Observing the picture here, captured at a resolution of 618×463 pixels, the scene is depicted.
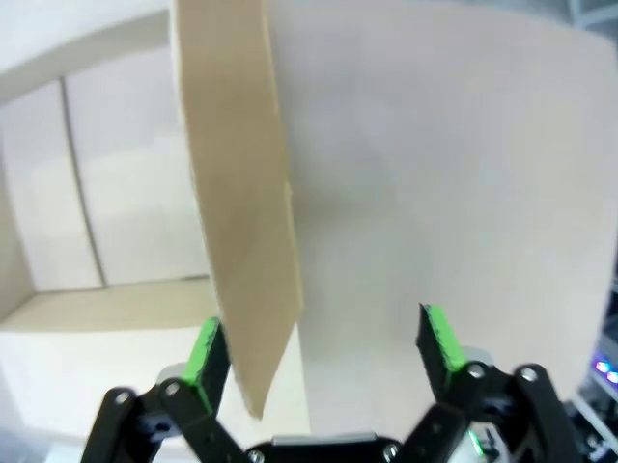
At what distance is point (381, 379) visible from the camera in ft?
1.35

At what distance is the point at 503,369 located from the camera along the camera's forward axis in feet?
1.38

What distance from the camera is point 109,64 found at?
0.29 metres

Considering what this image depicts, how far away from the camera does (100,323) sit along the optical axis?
27.3cm

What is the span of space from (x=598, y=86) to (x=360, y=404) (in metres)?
0.53

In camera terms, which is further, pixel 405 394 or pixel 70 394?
pixel 405 394

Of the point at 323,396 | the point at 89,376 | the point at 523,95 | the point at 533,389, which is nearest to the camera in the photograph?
the point at 533,389

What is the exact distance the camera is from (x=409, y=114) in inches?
13.02

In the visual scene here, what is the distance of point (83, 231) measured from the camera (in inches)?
13.21

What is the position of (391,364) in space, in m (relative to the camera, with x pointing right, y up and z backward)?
(0.099, -0.157, -0.407)

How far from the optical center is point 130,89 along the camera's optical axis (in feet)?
0.99

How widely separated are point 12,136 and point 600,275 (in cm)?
80.2

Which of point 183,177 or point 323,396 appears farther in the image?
point 323,396

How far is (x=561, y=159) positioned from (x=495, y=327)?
22.7cm

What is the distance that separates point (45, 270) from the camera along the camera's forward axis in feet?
1.15

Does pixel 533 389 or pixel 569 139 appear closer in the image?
pixel 533 389

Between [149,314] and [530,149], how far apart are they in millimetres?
432

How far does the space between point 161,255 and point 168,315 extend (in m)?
0.10

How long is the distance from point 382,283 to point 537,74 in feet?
1.00

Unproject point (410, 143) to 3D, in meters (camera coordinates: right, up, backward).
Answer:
(0.100, 0.094, -0.339)

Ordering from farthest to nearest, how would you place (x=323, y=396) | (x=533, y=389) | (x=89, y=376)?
(x=323, y=396), (x=89, y=376), (x=533, y=389)

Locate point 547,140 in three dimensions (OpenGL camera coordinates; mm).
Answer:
(277, 112, -339)

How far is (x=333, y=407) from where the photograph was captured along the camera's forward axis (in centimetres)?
42.3
